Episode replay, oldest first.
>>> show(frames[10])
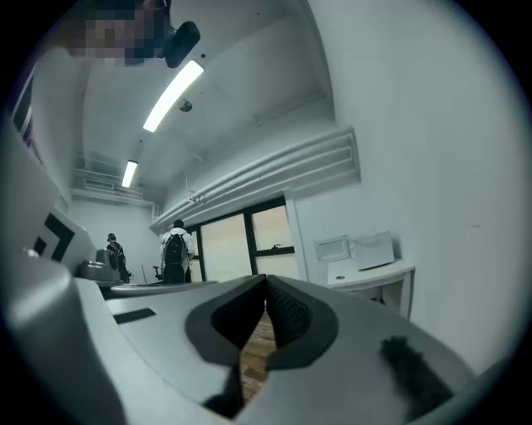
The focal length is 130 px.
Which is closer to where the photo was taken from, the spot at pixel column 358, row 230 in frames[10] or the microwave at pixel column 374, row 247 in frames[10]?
The microwave at pixel column 374, row 247 in frames[10]
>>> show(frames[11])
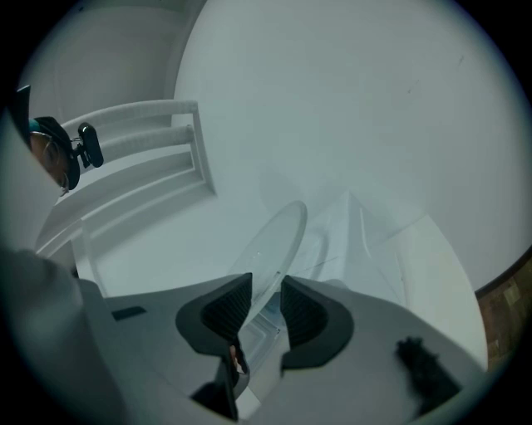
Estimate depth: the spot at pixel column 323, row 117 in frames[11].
Approximately 1 foot
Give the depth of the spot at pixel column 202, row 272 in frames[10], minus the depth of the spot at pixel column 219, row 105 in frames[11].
8 feet
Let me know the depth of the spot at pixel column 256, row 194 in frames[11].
Approximately 2 feet
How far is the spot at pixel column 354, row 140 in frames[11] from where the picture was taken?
Approximately 1 foot
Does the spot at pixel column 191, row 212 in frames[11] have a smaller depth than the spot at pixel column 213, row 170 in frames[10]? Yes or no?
Yes
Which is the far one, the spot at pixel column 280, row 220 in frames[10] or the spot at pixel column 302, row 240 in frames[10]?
The spot at pixel column 280, row 220 in frames[10]
